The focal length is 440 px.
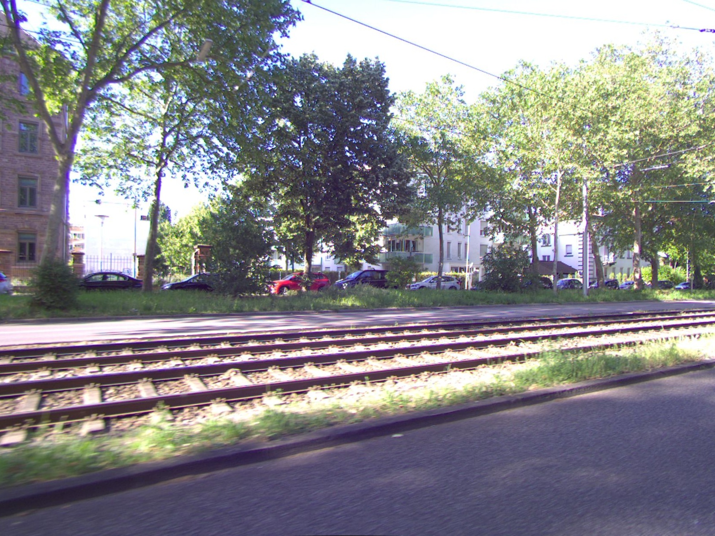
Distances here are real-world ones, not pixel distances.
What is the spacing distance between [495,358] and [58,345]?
26.5ft

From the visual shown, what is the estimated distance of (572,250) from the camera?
6928 cm

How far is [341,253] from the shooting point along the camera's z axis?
143ft

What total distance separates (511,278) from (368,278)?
12.3 m

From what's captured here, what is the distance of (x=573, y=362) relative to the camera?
20.8 feet

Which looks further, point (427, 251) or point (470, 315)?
point (427, 251)

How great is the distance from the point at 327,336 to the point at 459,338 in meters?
2.85

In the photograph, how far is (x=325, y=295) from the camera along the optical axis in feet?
72.8

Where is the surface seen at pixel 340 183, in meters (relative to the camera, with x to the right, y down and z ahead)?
(-0.96, -4.51, 24.57)

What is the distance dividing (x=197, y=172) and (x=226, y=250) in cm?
655

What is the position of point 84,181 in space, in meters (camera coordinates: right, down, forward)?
(-12.91, -3.92, 20.54)

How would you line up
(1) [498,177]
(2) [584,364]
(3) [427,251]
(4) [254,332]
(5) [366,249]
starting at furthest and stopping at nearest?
(3) [427,251]
(5) [366,249]
(1) [498,177]
(4) [254,332]
(2) [584,364]

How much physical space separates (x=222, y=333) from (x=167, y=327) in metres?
2.25

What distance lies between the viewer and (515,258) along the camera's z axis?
32206 mm

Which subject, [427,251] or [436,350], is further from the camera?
[427,251]

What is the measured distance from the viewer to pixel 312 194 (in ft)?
80.4

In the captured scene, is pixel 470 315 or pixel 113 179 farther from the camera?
pixel 113 179

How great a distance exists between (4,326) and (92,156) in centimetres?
1142

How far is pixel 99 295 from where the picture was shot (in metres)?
17.7

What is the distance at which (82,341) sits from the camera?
903cm

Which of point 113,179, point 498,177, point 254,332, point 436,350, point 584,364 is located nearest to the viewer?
point 584,364

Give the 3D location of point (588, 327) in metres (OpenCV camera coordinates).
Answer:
(6.30, 1.57, 12.12)

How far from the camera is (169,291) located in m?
19.4
